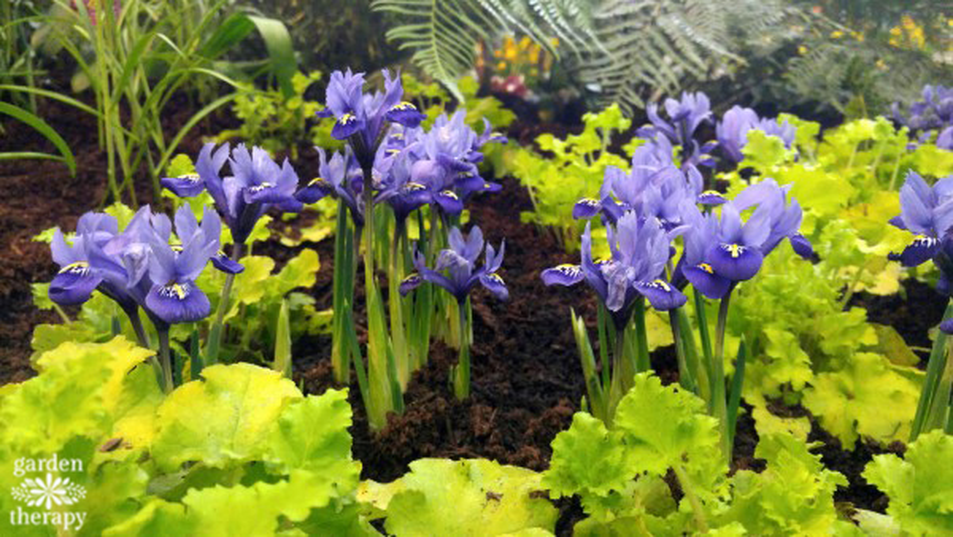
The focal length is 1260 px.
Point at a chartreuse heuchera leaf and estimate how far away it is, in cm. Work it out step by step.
Position in the image: (221, 417)
Endpoints: (151, 450), (293, 383)
Size in the image = sqrt((293 - 151)**2 + (450 - 383)**2) = 157 px
True size ~ 5.4 cm
Distance from the camera = focal length * true size / size in the image = 1260 * 5.4 / 157 = 43.3 cm
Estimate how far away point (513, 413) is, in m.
0.596
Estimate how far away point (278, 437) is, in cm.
42.5
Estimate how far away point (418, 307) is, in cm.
60.7
